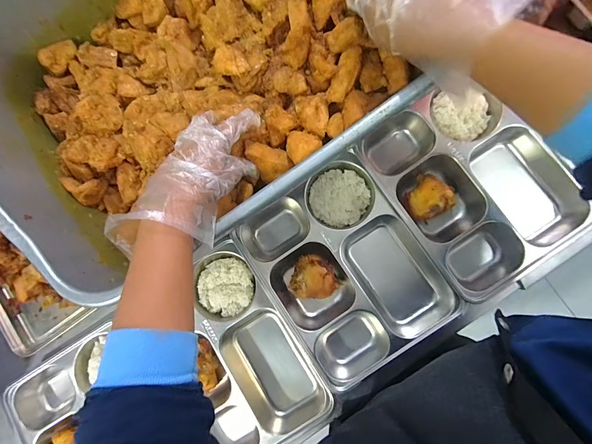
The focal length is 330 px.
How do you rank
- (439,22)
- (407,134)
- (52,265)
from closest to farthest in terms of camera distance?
(439,22)
(52,265)
(407,134)

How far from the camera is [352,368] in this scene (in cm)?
45.0

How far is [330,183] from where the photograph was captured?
46.3 cm

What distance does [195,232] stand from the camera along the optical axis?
1.061ft

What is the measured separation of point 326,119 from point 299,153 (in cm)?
7.4

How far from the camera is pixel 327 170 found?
0.488m

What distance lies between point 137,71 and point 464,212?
53.8cm

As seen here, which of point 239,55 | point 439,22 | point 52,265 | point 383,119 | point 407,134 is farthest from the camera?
point 407,134

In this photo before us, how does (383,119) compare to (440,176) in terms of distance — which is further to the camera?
(440,176)

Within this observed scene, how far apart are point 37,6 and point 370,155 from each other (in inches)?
20.81

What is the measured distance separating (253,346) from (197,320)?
0.096 m

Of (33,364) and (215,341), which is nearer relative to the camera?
(215,341)

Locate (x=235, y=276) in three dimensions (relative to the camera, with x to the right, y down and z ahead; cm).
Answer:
(-8.7, 7.8, 47.2)

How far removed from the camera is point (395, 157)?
497mm

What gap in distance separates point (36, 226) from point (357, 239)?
42.3 cm

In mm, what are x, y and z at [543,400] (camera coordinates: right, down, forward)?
(163, 118, 216)

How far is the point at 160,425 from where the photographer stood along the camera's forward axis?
23.3cm

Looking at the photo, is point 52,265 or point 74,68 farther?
point 74,68

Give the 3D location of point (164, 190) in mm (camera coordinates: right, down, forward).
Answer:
(-131, -32, 326)

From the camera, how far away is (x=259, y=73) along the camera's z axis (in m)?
0.451

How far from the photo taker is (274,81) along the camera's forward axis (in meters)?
0.450

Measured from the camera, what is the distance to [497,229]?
1.477 feet

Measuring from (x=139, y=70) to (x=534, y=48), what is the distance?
50.7 centimetres
